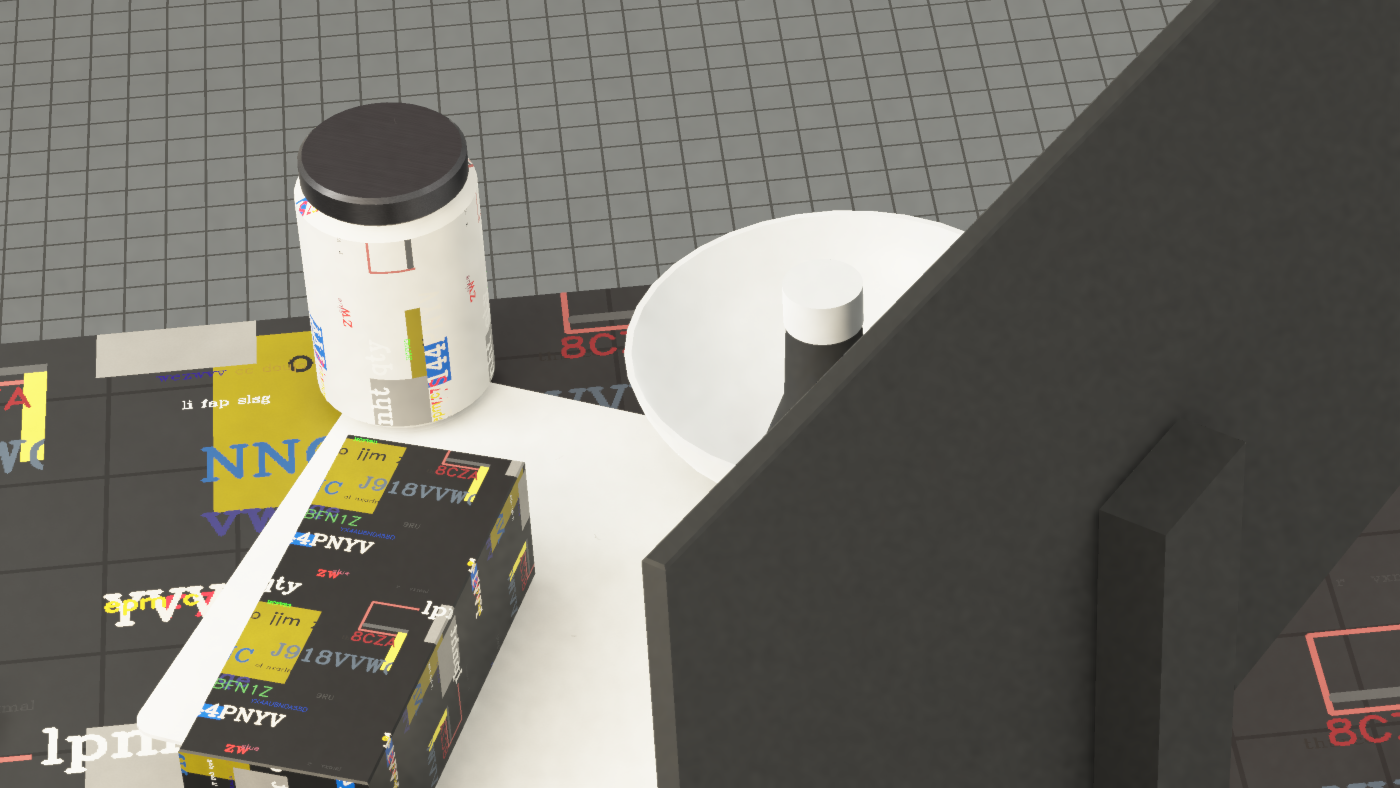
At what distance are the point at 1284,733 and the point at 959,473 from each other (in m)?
0.46

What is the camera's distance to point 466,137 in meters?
3.20

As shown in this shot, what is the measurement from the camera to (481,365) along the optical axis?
6.263 feet

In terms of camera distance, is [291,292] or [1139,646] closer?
[1139,646]

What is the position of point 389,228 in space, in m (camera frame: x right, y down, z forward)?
(-0.132, -0.070, 1.838)

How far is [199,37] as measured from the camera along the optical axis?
3.32m

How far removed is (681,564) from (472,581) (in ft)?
1.85

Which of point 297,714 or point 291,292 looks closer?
point 297,714

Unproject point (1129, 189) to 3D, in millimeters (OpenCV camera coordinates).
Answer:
(135, -64, 1365)

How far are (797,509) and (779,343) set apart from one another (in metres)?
0.69

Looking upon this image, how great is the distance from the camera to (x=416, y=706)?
5.562 ft

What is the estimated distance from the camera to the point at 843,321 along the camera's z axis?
1599 millimetres

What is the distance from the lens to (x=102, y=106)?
10.676 ft

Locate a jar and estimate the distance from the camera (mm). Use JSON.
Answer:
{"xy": [394, 265], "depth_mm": 1846}

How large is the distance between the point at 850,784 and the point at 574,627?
48.2 centimetres

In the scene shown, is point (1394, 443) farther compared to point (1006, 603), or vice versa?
point (1394, 443)

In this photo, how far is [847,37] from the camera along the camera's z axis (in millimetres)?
3280

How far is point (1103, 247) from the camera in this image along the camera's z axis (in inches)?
53.66
